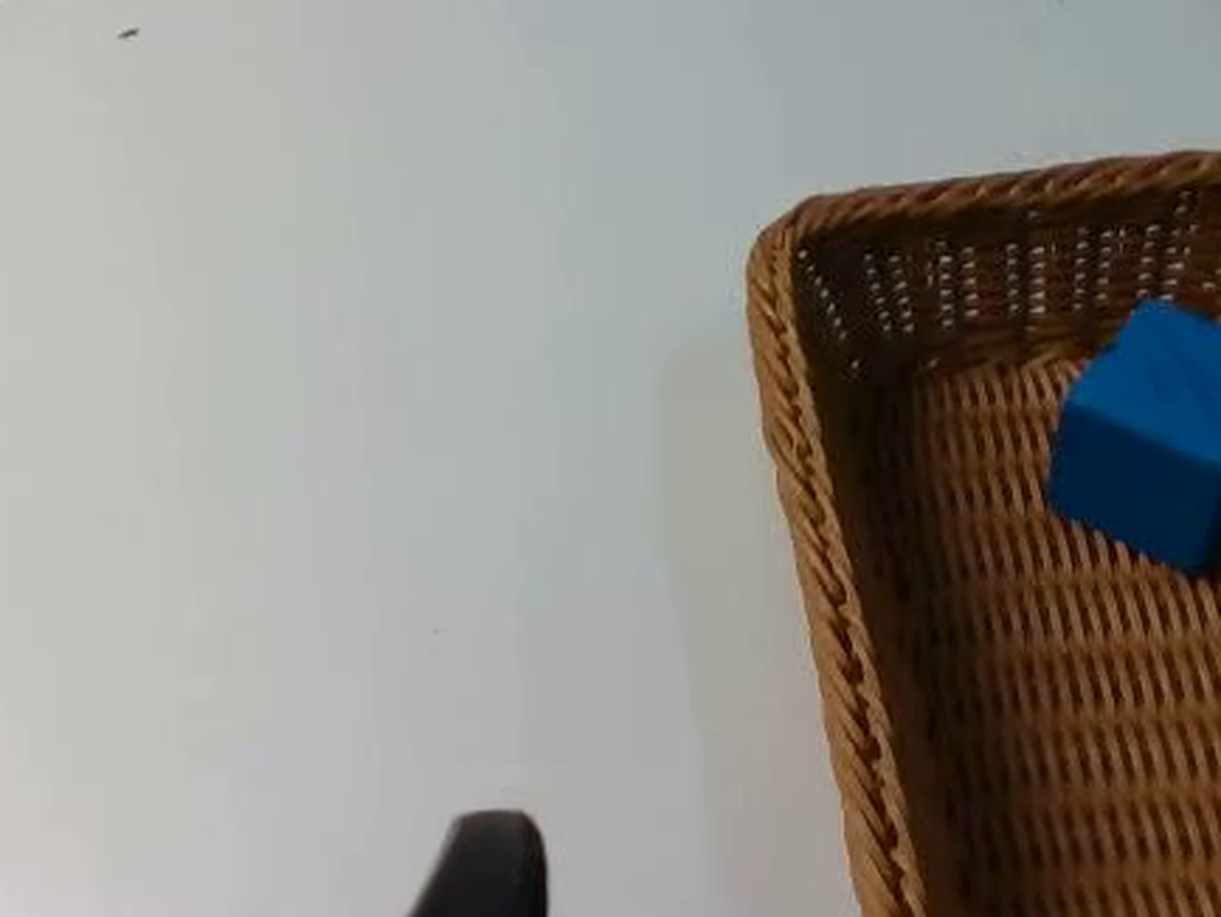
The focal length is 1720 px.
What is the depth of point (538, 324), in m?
0.637
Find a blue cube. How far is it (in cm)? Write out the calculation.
Location: (1166, 434)
Edge pixels: (1120, 540), (1219, 325)
Size in the image = √((1219 − 1120)² + (540 − 325)²) = 237 px
Actual size ≈ 6.9 cm
Distance = focal length × actual size ÷ size in the image = 1720 × 6.9 ÷ 237 = 50.1 cm
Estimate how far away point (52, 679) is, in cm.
54.9
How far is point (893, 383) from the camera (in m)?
0.585
